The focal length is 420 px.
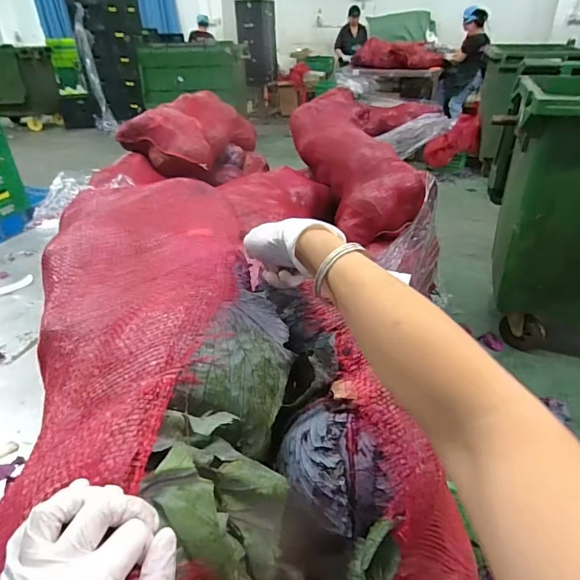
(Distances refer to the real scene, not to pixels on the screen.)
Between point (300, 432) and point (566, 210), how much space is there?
1509mm

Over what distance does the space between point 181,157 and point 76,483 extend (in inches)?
64.11

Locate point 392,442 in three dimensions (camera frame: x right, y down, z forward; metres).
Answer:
(0.088, 0.131, 0.359)

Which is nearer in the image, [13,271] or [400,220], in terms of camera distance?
[13,271]

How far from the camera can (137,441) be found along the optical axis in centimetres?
29.2

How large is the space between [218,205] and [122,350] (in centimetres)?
36.0

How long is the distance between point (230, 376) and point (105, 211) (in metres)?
0.382

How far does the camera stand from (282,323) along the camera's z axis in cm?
45.0

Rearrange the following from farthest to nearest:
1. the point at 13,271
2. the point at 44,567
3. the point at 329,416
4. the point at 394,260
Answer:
the point at 394,260 > the point at 13,271 > the point at 329,416 > the point at 44,567

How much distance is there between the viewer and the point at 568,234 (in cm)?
150.3

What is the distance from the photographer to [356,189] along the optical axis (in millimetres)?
1516

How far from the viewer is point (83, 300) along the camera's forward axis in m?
0.468

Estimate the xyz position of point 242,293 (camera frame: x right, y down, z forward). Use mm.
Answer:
(-51, 4, 446)

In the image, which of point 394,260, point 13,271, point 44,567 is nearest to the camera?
point 44,567

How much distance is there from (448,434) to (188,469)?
169mm

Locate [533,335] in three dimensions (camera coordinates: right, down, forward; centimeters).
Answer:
(102.5, 19.2, 176.7)

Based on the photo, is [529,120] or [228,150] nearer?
[529,120]

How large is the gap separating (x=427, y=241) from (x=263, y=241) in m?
1.260

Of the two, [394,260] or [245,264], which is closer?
[245,264]

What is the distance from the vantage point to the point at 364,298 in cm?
31.0

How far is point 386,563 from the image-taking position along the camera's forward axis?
0.324 metres

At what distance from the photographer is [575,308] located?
1666 millimetres

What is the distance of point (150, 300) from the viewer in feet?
1.319
